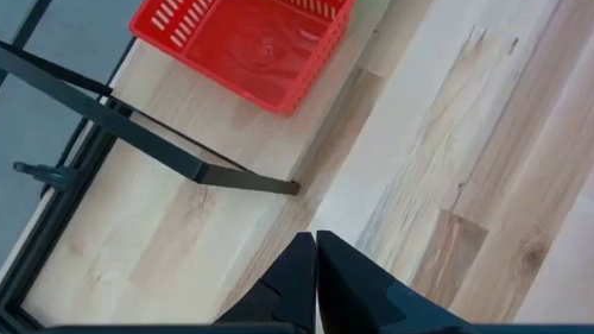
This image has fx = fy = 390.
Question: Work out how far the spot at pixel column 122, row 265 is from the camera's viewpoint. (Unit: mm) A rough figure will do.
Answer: 371 mm

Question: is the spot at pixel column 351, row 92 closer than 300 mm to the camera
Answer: no

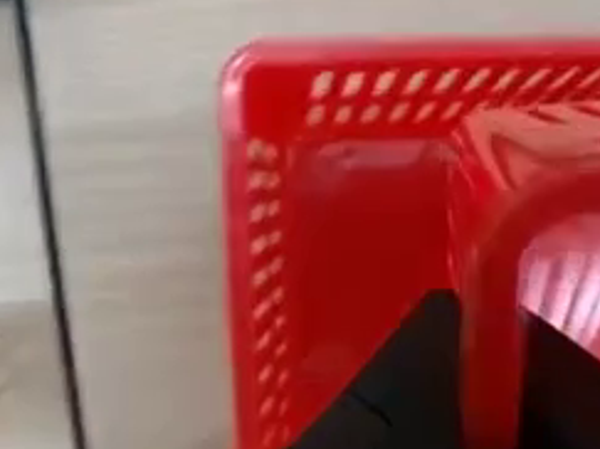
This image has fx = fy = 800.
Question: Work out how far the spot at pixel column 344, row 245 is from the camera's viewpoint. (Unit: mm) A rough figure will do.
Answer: 210 mm

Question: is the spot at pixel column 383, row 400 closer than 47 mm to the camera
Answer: no

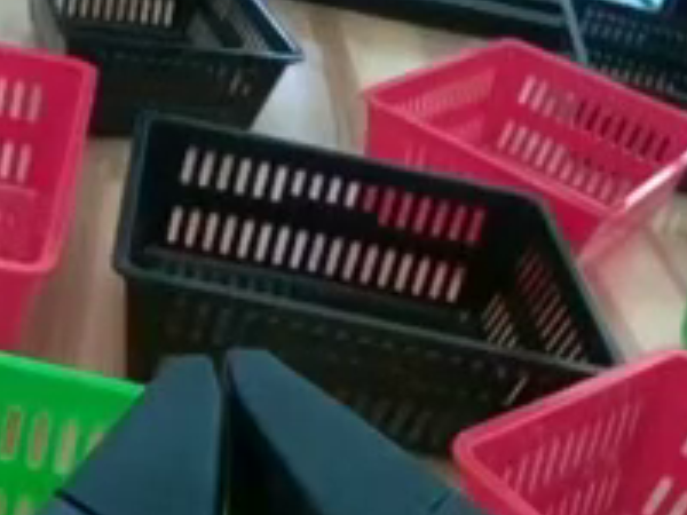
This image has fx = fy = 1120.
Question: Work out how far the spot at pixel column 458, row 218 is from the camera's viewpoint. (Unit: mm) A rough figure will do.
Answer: 452 mm

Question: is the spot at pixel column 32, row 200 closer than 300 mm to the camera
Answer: no

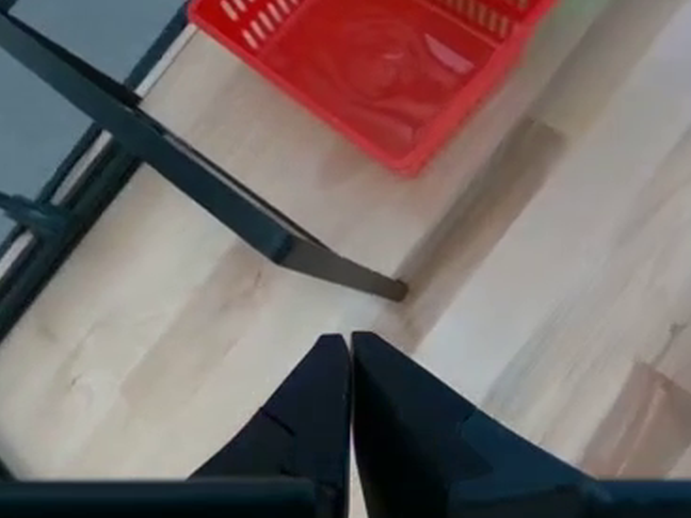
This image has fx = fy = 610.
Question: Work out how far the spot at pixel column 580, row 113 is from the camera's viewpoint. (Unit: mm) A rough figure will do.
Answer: 364 mm

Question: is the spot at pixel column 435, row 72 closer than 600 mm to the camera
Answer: yes

